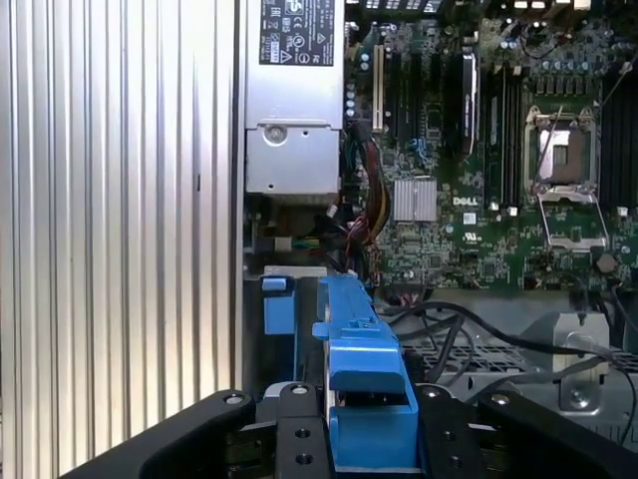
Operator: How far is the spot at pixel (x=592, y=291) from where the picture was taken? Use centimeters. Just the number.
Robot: 44
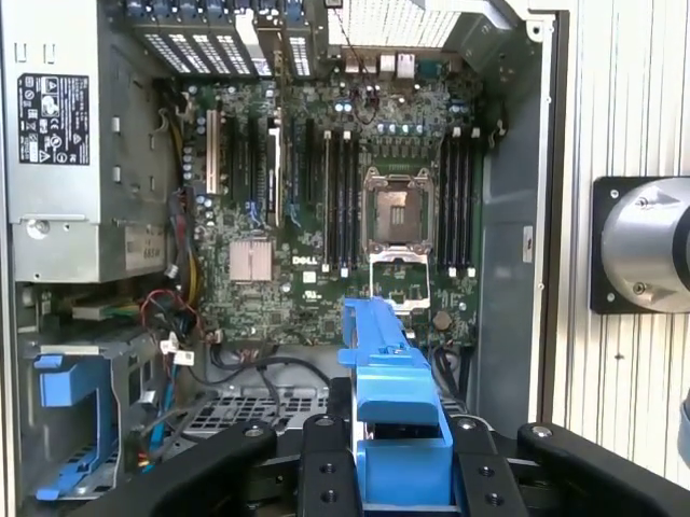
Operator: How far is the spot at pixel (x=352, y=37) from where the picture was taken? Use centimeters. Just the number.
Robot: 39
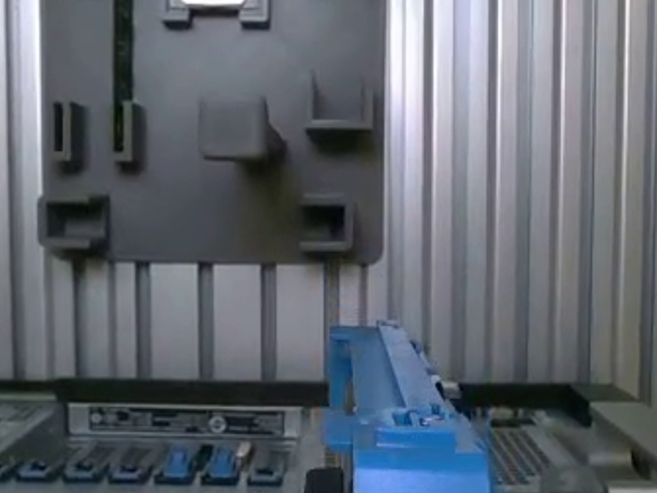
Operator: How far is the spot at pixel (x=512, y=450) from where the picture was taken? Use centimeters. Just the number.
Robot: 39
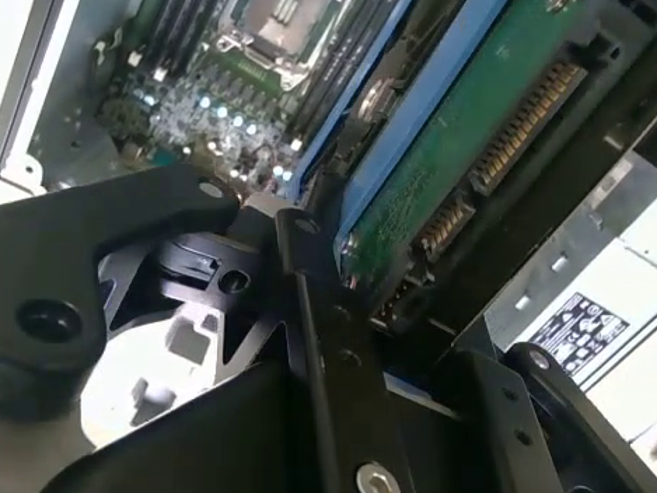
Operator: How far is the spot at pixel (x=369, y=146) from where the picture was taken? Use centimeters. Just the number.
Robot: 14
